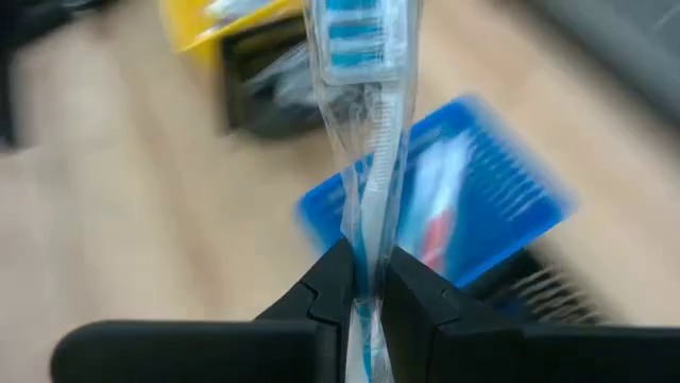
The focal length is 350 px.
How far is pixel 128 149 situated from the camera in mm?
365

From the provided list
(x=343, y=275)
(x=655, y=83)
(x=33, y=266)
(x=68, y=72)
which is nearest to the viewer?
(x=343, y=275)

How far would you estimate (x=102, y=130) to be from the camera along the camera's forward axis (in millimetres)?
379

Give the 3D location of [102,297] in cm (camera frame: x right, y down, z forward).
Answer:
(-21.3, 9.4, 31.1)

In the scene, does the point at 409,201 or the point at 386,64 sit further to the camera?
the point at 409,201

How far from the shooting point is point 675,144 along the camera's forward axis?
288mm

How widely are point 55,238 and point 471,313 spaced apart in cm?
41.1

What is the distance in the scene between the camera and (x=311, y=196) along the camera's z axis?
257 millimetres

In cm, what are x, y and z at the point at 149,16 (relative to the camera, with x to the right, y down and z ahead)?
(-23.7, -22.5, 43.3)

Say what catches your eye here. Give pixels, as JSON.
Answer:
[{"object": "clear-wrapped light-blue toothbrush", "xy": [367, 160]}]

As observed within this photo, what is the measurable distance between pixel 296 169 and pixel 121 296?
195 millimetres

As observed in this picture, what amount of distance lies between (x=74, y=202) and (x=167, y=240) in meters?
0.120

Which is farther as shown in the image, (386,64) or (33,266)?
(33,266)

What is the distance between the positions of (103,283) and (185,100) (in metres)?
0.201

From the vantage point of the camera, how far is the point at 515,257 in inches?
9.15

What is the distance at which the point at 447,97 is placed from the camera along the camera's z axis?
1.091 feet

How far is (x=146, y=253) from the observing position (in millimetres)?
320

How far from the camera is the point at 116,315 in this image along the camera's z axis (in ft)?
0.995
